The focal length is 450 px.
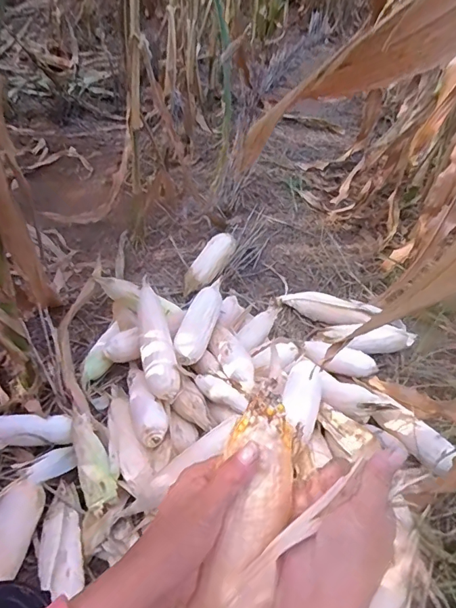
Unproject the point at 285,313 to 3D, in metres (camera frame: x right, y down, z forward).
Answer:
(0.144, 0.023, 1.108)

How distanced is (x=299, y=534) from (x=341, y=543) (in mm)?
35

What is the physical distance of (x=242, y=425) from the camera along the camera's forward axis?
0.342m

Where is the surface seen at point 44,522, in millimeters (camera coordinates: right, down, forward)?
(-281, 335, 684)

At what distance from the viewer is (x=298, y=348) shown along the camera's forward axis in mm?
913

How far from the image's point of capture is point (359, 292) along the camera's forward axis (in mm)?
1198

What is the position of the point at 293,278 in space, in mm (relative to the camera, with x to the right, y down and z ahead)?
(181, -70, 1226)

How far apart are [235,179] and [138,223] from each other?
1.237 ft

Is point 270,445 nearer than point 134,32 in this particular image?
Yes

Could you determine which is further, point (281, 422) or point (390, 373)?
point (390, 373)

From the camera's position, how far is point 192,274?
1.095 m

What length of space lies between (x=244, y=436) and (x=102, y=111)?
71.54 inches

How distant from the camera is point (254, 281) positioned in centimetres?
119.5

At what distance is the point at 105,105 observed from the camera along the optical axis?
1.829m

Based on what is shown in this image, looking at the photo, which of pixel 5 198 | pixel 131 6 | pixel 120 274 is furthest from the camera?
pixel 120 274

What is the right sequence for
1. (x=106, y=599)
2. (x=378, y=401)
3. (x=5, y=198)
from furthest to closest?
(x=378, y=401) → (x=5, y=198) → (x=106, y=599)

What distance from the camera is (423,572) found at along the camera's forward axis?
62.0 cm

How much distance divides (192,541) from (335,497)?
0.107m

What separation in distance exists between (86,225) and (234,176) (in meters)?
0.506

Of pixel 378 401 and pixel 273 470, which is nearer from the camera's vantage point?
pixel 273 470

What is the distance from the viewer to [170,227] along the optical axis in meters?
1.326

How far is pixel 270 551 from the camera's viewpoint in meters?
0.320

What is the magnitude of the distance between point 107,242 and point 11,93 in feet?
3.472
